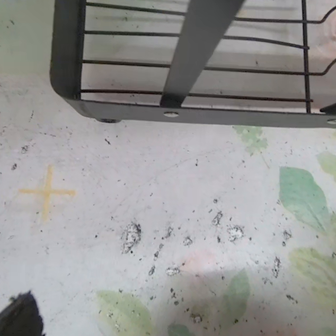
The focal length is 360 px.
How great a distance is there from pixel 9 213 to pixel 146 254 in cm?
8.7

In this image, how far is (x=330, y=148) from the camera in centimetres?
25.5

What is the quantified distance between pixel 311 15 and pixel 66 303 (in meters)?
0.252

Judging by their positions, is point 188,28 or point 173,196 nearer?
point 188,28

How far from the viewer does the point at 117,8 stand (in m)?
0.225

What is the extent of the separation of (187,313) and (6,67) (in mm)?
190

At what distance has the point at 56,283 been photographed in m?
0.244

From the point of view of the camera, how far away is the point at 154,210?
248mm

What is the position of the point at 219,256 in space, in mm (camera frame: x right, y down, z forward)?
(36, 55, 250)

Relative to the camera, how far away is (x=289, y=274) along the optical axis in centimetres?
25.3

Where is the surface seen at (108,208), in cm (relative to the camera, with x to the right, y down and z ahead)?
(-3.7, 2.3, 24.6)

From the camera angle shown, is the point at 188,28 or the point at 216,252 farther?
the point at 216,252

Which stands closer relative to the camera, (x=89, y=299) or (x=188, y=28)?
(x=188, y=28)

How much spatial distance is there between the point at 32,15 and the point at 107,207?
0.427ft

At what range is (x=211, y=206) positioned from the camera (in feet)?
0.820

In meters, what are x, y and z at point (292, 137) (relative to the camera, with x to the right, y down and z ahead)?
(0.092, -0.022, 0.253)

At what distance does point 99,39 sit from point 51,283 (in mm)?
148

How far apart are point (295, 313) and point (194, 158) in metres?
0.122

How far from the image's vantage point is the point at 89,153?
0.806ft

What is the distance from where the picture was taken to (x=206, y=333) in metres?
0.249

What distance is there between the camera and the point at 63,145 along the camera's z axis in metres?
0.245
